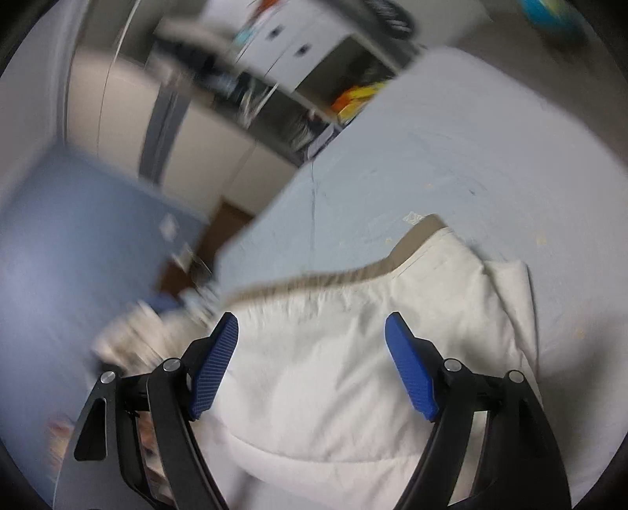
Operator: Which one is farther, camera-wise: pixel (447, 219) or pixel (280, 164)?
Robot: pixel (280, 164)
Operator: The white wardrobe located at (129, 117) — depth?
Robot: 1.152 metres
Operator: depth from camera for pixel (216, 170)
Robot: 1.551 metres
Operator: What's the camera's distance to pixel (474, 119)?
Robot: 0.297 metres
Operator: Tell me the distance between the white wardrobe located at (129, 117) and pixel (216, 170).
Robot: 0.836 metres
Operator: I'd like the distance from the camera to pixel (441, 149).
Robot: 0.345 metres
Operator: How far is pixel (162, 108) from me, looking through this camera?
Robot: 1.140 metres
